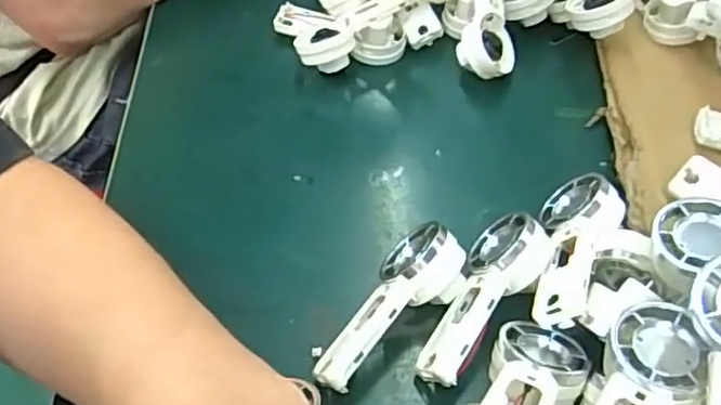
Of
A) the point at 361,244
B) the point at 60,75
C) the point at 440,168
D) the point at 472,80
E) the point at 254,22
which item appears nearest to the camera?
the point at 361,244

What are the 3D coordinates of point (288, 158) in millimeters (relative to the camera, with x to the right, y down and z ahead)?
(-45, -27, 416)

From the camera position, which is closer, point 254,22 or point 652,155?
point 652,155

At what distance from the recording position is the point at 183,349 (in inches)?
9.26

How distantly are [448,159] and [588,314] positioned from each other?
5.70 inches

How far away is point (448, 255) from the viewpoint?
1.041ft

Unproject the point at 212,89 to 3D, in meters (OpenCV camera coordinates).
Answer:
(-0.102, -0.078, 0.465)

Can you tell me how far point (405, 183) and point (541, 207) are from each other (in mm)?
81

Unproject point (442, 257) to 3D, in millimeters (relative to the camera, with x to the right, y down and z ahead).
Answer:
(38, 26, 316)

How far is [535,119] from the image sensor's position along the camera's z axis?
42.4 cm

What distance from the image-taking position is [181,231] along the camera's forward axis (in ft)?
1.24

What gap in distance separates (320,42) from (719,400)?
30.4 cm

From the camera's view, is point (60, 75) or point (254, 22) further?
point (60, 75)

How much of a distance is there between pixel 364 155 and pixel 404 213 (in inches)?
2.12

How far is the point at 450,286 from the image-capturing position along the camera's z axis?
0.32m

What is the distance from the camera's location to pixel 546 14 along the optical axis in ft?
1.53

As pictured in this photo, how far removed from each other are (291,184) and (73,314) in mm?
172

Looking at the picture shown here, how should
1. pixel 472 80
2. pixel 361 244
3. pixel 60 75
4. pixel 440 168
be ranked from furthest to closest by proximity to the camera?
pixel 60 75 → pixel 472 80 → pixel 440 168 → pixel 361 244

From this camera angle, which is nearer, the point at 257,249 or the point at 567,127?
the point at 257,249

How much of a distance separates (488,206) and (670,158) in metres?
0.10

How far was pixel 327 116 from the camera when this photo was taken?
440 mm

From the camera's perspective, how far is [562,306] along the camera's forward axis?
0.29 m

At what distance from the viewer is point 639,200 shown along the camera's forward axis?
13.84 inches
